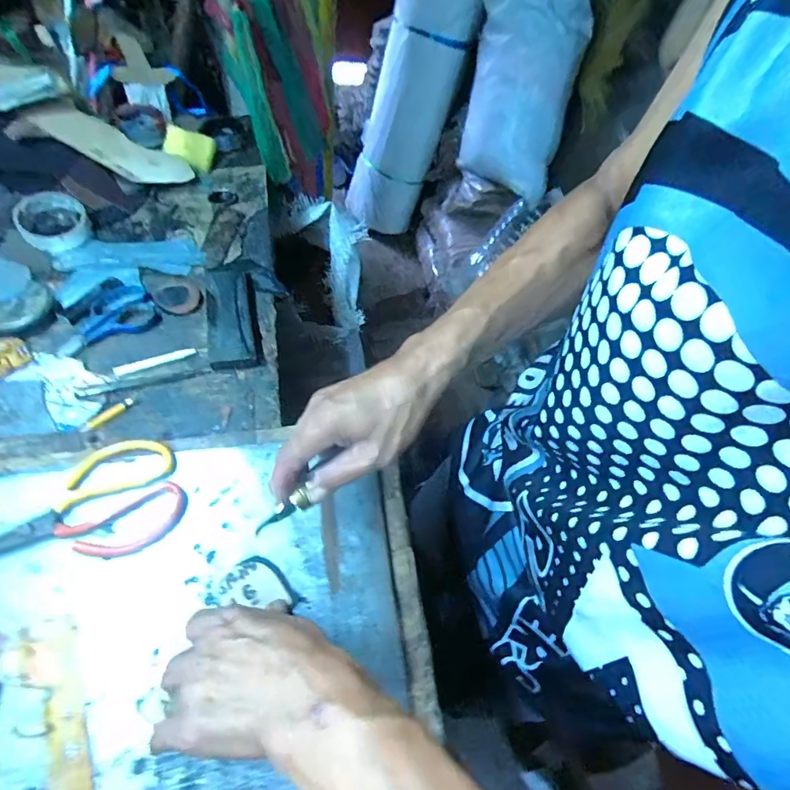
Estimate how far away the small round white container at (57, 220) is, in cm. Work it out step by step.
Opposite edges: (12, 222), (91, 222)
Real span ~ 11.0 cm
Apparent span = 91 - 12 = 79 px
Focal length ~ 470 px
Depth = focal length * real span / apparent span = 470 * 11.0 / 79 = 65.4 cm
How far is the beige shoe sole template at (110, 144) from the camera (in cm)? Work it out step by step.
Opposite edges: (32, 110), (184, 184)
Real span ~ 26.6 cm
Apparent span = sqrt((184 - 32)**2 + (184 - 110)**2) = 169 px
Depth = focal length * real span / apparent span = 470 * 26.6 / 169 = 74.0 cm
